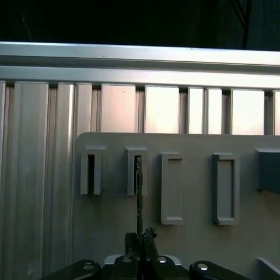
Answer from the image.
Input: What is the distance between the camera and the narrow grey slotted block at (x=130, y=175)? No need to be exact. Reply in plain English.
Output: The distance between the lens and the narrow grey slotted block at (x=130, y=175) is 0.19 meters.
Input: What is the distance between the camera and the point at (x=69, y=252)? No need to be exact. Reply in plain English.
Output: The distance between the lens and the point at (x=69, y=252) is 0.20 meters.
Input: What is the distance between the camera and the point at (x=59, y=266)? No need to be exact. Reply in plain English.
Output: The distance between the lens and the point at (x=59, y=266) is 0.20 meters.
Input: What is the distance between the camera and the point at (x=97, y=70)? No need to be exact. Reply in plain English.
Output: The distance between the lens and the point at (x=97, y=70) is 0.21 meters.
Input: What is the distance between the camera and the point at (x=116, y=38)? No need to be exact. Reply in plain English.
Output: The distance between the lens and the point at (x=116, y=38) is 1.02 meters.
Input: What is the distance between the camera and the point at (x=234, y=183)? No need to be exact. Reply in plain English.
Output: The distance between the lens and the point at (x=234, y=183) is 0.20 meters.
